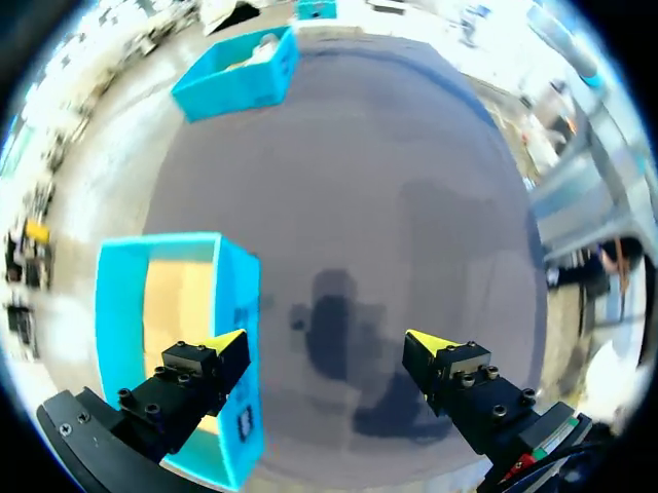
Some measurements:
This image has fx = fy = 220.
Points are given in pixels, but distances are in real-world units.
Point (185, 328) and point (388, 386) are 0.374 meters apart.
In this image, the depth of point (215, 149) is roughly 0.430 meters.
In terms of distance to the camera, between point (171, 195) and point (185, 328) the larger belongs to point (171, 195).
